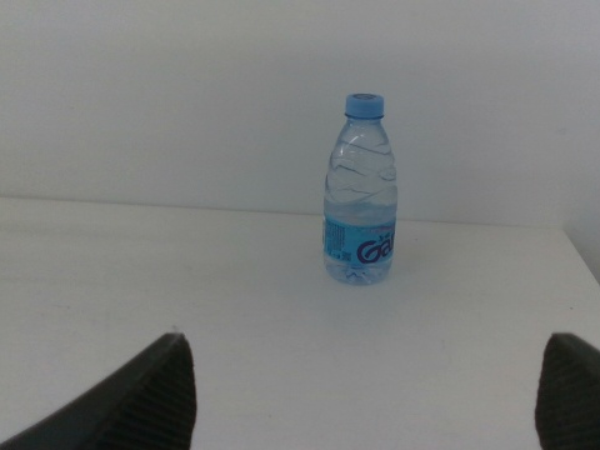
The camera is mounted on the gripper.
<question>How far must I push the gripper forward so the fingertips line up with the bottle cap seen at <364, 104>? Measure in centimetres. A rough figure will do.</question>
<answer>Roughly 37 centimetres.</answer>
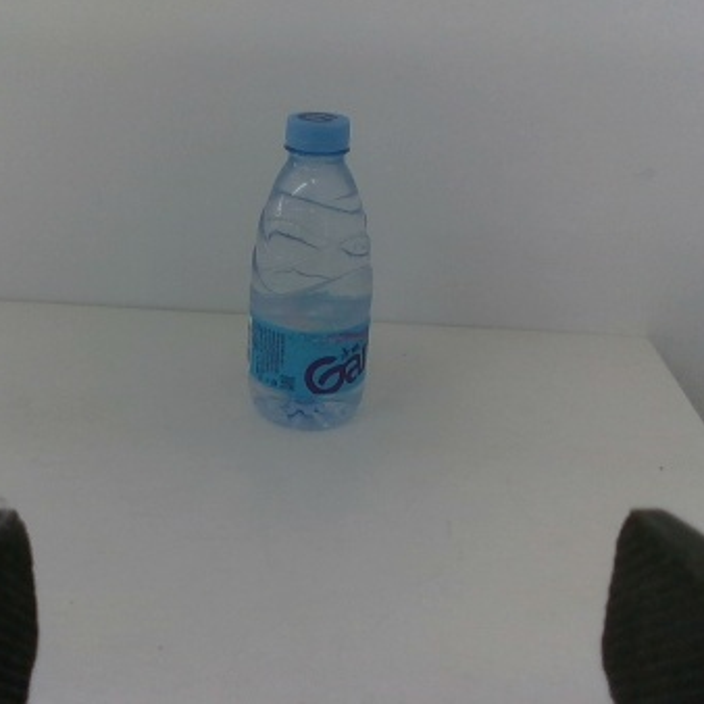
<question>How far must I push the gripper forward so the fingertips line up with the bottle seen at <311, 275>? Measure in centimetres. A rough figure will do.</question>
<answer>Roughly 36 centimetres.</answer>
